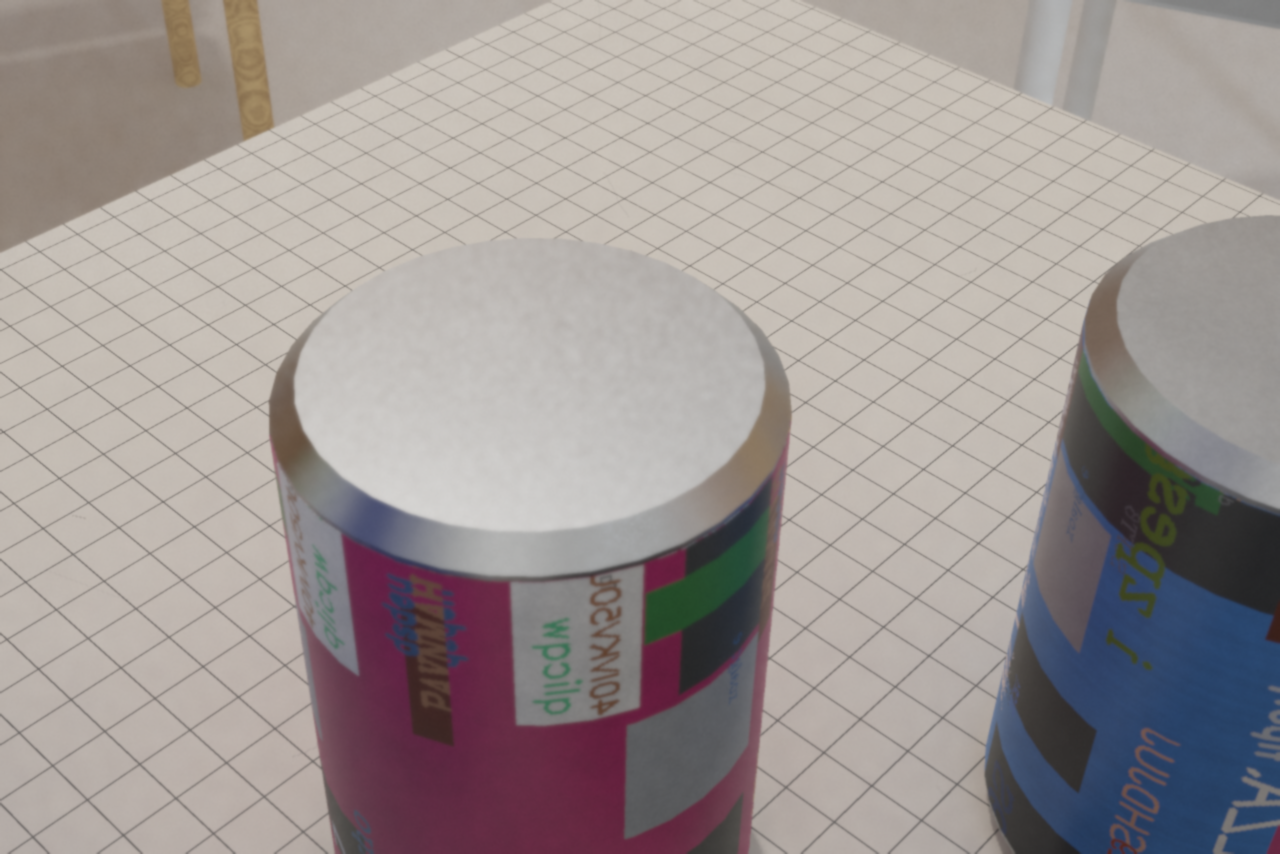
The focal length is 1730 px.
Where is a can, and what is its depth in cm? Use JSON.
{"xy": [534, 551], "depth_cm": 21.9}
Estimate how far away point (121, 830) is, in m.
0.316
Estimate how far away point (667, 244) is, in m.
0.463
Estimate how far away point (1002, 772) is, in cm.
31.0
